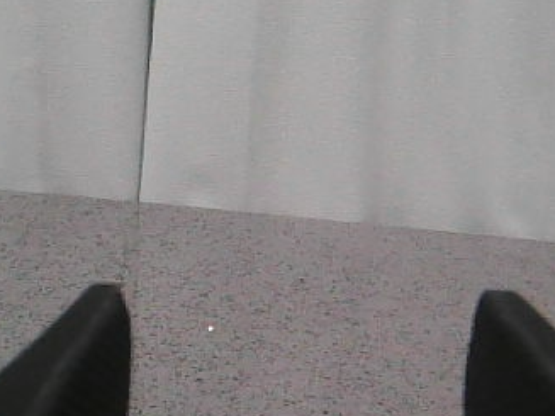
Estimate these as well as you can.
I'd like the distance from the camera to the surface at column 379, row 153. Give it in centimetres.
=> It's about 66.0 centimetres away.
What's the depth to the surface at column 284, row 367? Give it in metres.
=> About 0.454 metres.
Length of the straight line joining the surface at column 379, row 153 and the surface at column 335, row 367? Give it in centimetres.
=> Close to 24.4 centimetres.
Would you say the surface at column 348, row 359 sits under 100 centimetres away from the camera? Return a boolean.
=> true
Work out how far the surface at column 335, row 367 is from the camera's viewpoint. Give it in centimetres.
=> The camera is 45.7 centimetres from the surface at column 335, row 367.
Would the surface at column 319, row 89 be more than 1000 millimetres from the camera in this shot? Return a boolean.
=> false
